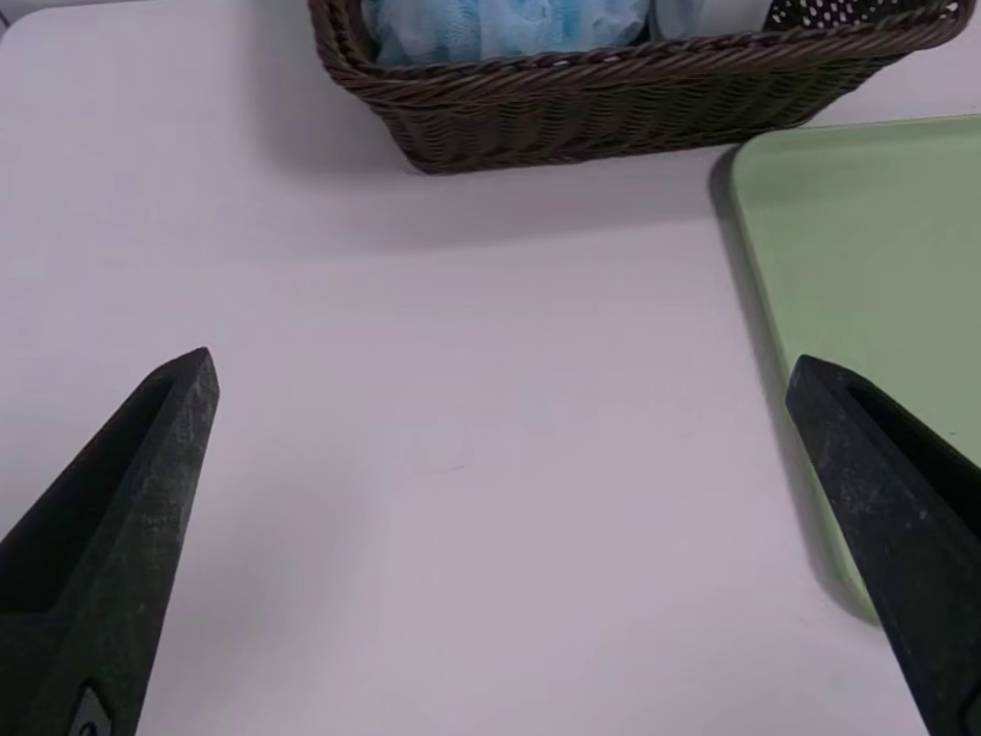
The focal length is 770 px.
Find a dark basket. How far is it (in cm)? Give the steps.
Location: (559, 107)
Edge pixels: (327, 69), (879, 69)
Apparent size = 879 - 327 = 552 px
Real size ≈ 26.0 cm
Depth = focal length × real size / apparent size = 770 × 26.0 / 552 = 36.3 cm
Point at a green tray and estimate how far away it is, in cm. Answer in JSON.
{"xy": [979, 248], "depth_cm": 39.2}
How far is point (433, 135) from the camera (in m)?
0.38
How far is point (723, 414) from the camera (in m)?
0.36
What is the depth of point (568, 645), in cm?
32.3
